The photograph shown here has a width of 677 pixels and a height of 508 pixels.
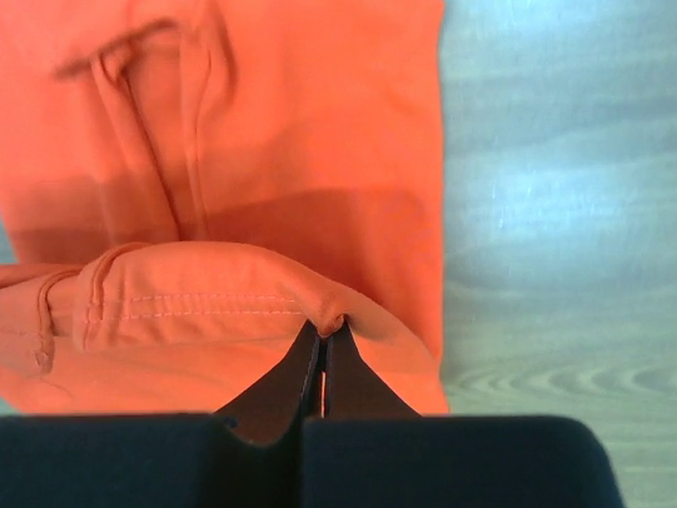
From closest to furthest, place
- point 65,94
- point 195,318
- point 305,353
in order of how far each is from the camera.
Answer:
point 305,353 < point 195,318 < point 65,94

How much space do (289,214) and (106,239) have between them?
93 mm

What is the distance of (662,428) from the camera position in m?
0.258

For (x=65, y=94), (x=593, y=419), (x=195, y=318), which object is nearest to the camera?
(x=195, y=318)

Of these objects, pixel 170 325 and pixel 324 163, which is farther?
pixel 324 163

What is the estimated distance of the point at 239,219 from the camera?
0.234m

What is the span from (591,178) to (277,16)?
147 mm

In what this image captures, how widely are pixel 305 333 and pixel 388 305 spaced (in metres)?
0.106

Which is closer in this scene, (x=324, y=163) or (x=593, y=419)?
(x=324, y=163)

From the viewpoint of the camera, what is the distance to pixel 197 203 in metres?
0.231

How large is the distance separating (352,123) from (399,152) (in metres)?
0.024

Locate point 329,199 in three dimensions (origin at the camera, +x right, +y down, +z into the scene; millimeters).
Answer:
(-4, -24, 225)

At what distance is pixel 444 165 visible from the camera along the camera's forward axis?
0.217m

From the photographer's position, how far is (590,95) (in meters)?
0.199

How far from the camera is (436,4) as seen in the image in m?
0.190

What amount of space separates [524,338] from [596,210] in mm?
71

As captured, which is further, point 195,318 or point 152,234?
point 152,234

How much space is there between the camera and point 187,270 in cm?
16.6

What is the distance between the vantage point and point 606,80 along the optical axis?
19.6cm

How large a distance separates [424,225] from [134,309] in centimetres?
12.5

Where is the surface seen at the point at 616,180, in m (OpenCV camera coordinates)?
(0.120, -0.032, 0.210)

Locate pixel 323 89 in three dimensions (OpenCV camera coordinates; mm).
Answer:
(-6, -69, 210)

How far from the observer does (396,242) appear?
225 mm
